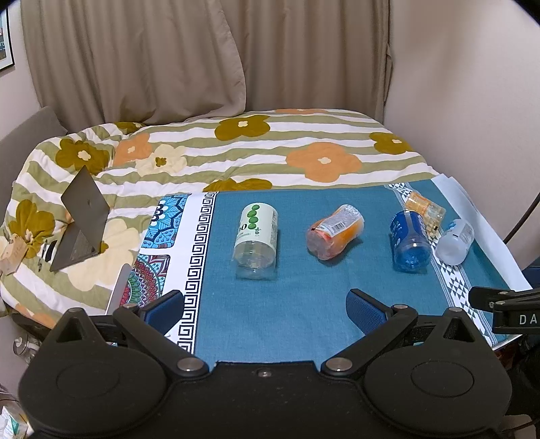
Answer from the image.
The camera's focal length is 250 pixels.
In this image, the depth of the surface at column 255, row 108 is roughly 142.6 centimetres.
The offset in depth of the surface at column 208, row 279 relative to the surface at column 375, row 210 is -9.1 centimetres.
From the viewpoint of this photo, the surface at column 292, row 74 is 129.2 centimetres away.
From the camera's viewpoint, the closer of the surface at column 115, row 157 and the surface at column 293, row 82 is the surface at column 115, row 157.
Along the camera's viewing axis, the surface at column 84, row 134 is 108.5 centimetres out.
